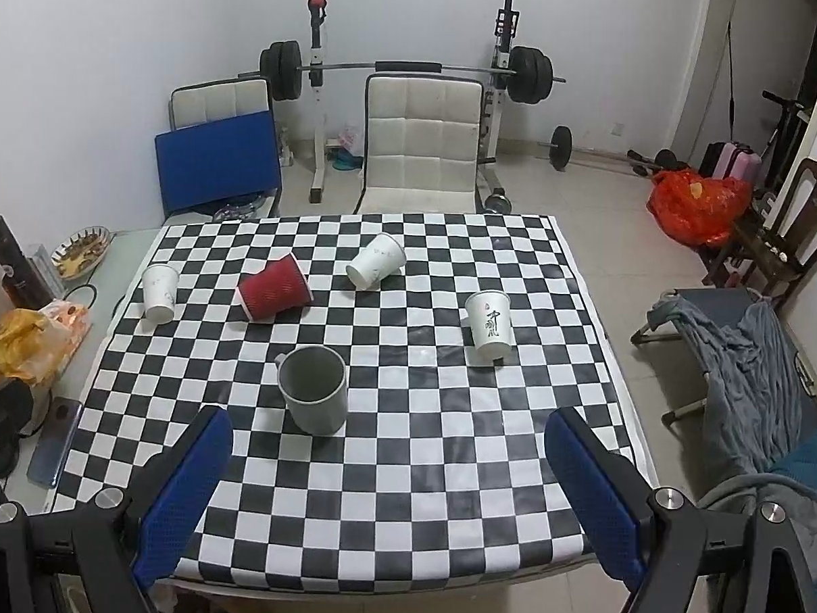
When the phone at <53, 445> and the red ribbed paper cup at <275, 286> are slid together sideways, which edge of the red ribbed paper cup at <275, 286> makes contact, left or right? -> left
If the phone at <53, 445> were pushed directly away from the red ribbed paper cup at <275, 286>, would it move to the left or right in the image? -> left
If a scanner read this picture from top to bottom, which of the red ribbed paper cup at <275, 286> or the phone at <53, 445> would get scanned last? -> the phone
